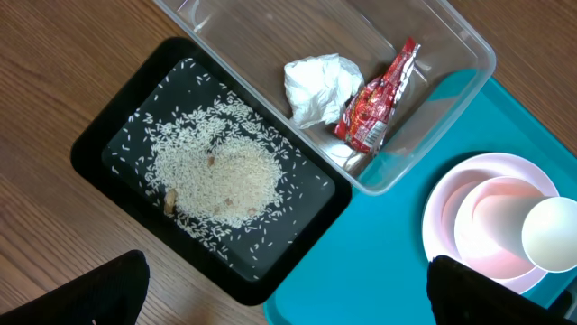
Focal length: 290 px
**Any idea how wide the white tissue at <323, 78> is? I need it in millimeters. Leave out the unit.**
85

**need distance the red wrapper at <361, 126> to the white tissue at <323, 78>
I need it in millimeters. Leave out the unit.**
69

